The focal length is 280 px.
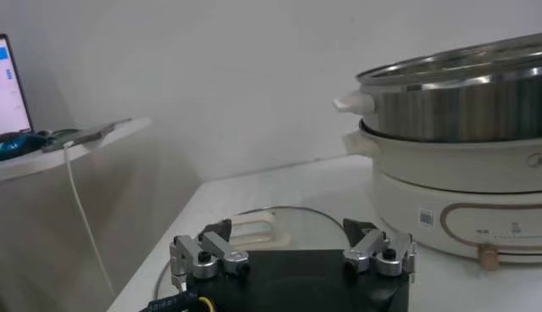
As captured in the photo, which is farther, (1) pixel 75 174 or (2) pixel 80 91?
(1) pixel 75 174

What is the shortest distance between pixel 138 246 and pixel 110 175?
246 mm

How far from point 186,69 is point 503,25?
745mm

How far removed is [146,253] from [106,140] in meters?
0.55

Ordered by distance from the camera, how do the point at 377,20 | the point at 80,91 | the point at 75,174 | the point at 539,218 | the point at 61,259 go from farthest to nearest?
the point at 61,259 → the point at 75,174 → the point at 80,91 → the point at 377,20 → the point at 539,218

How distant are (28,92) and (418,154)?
961 millimetres

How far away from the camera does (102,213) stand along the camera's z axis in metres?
0.86

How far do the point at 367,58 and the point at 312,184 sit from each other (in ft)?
1.09

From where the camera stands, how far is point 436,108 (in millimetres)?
275

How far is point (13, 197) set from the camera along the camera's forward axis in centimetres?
87.1

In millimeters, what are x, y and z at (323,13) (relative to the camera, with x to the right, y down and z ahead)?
(121, -341, 647)

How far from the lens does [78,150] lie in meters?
0.41

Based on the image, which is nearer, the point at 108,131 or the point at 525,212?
the point at 525,212

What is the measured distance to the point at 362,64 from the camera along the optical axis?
0.67 metres

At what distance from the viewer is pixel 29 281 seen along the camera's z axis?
97.6 cm

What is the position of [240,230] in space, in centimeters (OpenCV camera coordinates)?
(-4.6, 10.4, 41.9)

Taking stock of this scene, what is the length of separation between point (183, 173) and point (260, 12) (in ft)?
1.54

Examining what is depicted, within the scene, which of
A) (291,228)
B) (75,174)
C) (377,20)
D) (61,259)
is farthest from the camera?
(61,259)

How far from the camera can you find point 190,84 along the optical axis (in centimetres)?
71.9

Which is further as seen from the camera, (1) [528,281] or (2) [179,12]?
(2) [179,12]

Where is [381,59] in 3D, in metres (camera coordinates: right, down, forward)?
(0.265, -0.241, 0.667)

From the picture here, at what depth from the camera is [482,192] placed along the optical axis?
277 millimetres

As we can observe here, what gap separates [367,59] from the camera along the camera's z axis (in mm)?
670
